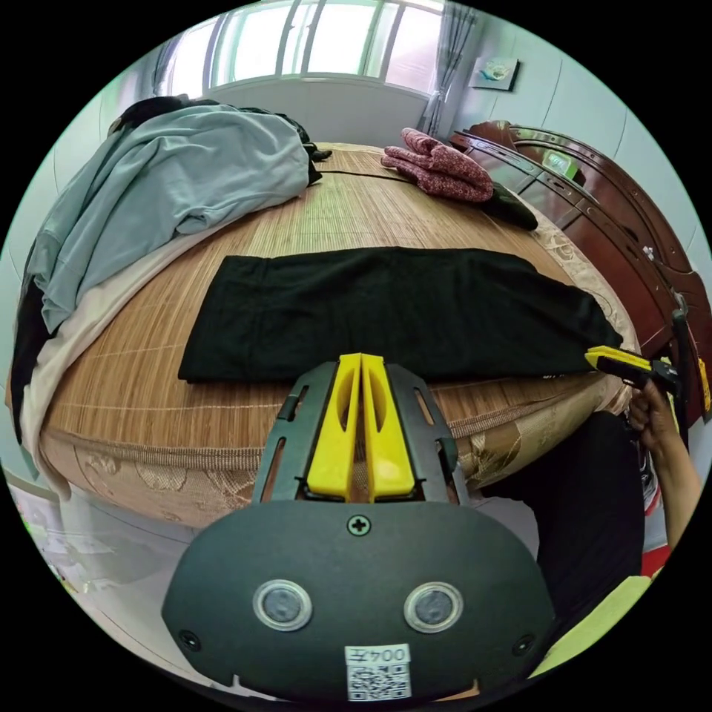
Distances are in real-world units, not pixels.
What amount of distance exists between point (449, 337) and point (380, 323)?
0.274 ft

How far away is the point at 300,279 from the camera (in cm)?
25.4

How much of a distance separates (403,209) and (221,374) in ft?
1.803

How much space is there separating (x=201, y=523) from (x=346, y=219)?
537mm

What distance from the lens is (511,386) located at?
22.5 centimetres

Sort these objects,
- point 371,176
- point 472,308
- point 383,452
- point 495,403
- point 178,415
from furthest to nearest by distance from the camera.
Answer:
point 371,176 → point 472,308 → point 495,403 → point 178,415 → point 383,452

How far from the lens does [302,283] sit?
0.820ft

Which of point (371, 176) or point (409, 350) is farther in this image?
point (371, 176)

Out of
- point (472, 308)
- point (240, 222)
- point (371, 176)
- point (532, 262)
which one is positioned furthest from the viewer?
point (371, 176)

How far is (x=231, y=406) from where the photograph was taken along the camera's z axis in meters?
0.171

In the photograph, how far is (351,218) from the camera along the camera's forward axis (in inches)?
15.03

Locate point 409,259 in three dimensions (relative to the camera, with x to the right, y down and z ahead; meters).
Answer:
(0.082, -0.163, 0.307)

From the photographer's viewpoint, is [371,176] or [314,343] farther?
[371,176]

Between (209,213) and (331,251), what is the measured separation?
0.845 ft

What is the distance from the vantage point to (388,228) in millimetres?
378

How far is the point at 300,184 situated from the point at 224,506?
633 mm

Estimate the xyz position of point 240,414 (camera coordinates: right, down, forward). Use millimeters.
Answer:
(-106, 47, 169)

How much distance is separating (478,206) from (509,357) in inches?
30.56

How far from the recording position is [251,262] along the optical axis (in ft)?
0.840

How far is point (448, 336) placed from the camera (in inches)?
9.26

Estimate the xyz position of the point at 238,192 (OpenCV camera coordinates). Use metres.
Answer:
(-0.252, -0.357, 0.310)

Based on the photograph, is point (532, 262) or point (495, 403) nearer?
point (495, 403)

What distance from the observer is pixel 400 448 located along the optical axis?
7.3cm
